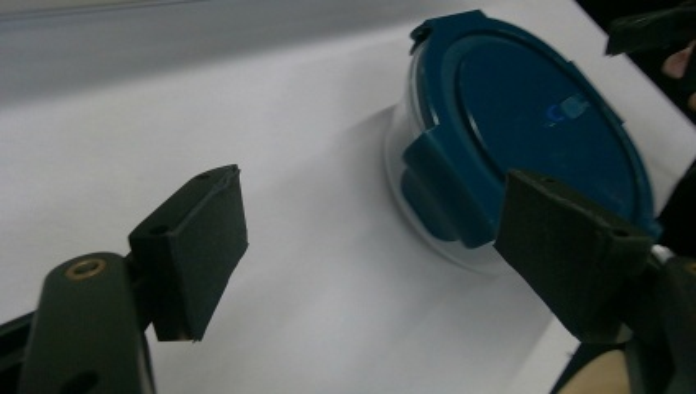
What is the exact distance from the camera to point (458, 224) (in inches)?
5.64

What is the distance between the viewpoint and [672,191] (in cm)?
35.6

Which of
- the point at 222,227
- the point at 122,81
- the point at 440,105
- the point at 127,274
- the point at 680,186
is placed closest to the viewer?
the point at 127,274

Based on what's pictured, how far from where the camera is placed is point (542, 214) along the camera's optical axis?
0.087 metres

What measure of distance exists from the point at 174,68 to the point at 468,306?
20.6 centimetres

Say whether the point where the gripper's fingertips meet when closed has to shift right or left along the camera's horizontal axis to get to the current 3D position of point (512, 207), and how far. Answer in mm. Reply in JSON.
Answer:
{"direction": "right", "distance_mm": 40}

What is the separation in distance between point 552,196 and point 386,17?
0.248 meters

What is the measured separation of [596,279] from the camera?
0.073m

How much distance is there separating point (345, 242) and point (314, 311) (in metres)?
0.039

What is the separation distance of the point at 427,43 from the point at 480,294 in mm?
140

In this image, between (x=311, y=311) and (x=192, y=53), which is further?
(x=192, y=53)

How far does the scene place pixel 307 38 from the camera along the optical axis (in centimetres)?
23.9

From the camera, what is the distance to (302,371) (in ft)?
0.492

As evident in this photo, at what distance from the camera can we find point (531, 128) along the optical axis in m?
0.170

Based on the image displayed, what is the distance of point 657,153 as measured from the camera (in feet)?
1.247

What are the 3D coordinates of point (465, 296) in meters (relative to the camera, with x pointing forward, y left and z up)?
(0.201, -0.066, -0.056)

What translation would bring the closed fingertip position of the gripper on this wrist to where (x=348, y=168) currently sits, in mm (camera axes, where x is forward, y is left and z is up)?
(99, 4, 12)

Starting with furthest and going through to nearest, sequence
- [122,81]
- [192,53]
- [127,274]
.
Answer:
1. [192,53]
2. [122,81]
3. [127,274]

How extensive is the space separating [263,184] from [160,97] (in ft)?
0.222

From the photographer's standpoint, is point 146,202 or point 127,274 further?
point 146,202

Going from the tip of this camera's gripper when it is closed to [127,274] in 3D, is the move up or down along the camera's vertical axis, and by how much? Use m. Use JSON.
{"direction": "down", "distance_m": 0.019}

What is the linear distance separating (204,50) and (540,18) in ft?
1.252

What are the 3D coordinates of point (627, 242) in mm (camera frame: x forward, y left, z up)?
(68, -54, -9)

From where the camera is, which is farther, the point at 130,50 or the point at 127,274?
the point at 130,50

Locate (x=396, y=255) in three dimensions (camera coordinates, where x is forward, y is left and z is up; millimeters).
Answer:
(194, -26, -31)

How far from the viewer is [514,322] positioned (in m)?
0.207

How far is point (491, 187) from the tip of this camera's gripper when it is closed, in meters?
0.063
